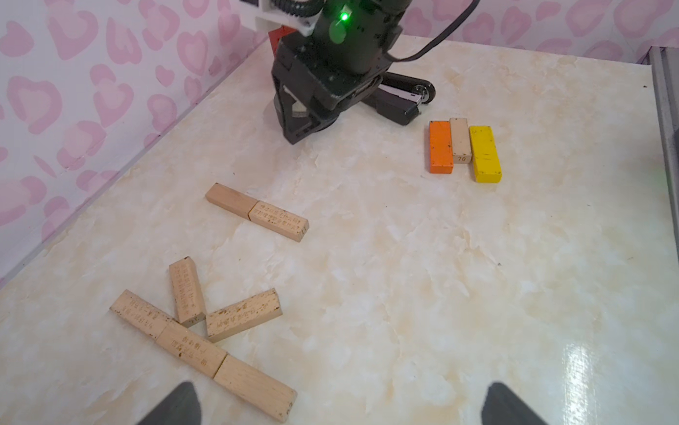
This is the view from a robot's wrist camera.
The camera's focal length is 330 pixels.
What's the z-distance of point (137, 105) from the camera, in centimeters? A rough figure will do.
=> 54 centimeters
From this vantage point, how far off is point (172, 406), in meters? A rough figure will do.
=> 0.08 meters
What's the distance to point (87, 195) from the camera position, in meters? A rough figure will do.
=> 0.50 meters
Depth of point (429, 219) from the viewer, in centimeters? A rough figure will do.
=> 40 centimeters
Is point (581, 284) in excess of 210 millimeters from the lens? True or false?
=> true
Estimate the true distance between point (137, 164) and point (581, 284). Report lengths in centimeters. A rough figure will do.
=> 61 centimeters
